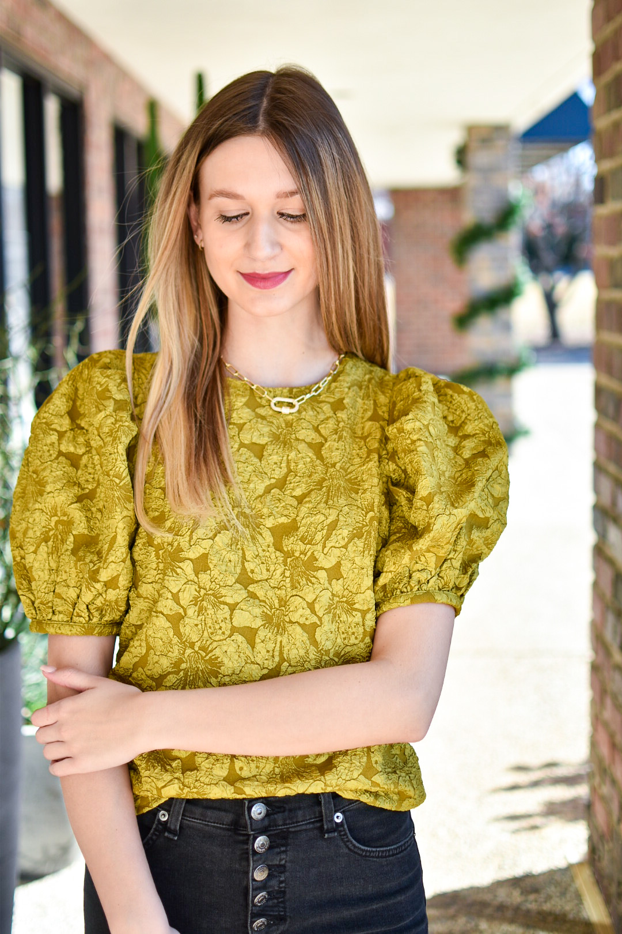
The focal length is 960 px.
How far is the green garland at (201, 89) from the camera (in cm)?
412.1
